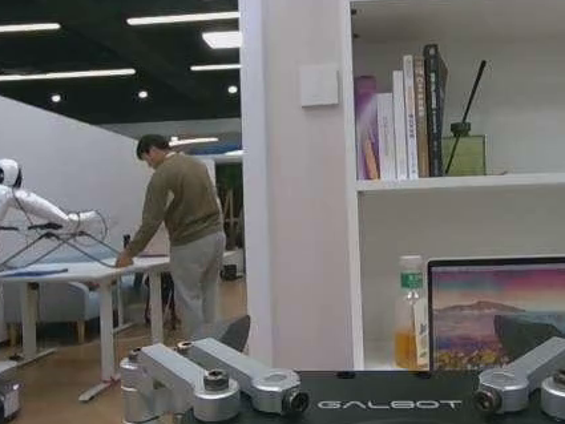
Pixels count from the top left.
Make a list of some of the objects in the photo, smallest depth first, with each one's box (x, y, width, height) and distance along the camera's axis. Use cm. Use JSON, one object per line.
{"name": "book", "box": [424, 44, 24, 133], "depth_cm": 99.3}
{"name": "book", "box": [392, 70, 17, 109], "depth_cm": 99.3}
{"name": "book", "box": [413, 56, 18, 122], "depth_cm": 99.4}
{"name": "book", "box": [403, 54, 16, 125], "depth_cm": 99.4}
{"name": "book", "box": [376, 93, 20, 88], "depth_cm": 100.2}
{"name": "book", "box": [355, 76, 24, 103], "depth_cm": 100.5}
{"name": "gray sofa", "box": [1, 254, 145, 92], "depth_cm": 449.3}

